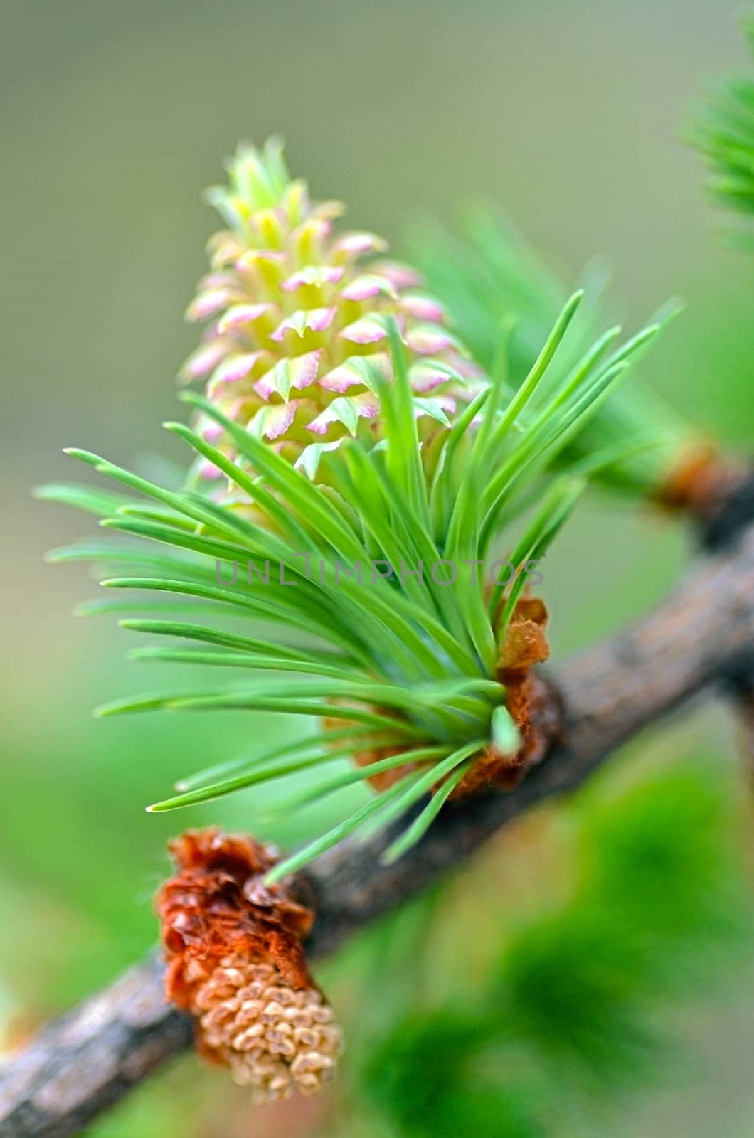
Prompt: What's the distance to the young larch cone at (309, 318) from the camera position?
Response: The young larch cone at (309, 318) lies at roughly 2.2 inches from the camera.

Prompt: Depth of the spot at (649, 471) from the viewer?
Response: From where the picture was taken, the spot at (649, 471) is about 3.0 inches away.

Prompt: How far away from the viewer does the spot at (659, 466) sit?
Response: Relative to the camera, the spot at (659, 466) sits at a depth of 3.0 inches.

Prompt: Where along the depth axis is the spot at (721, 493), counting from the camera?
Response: From the lens, the spot at (721, 493) is about 2.9 inches away.

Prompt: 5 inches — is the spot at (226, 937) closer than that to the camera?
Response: Yes.

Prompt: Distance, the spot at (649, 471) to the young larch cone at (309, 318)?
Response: The distance separating the spot at (649, 471) and the young larch cone at (309, 318) is roughly 1.0 inches.

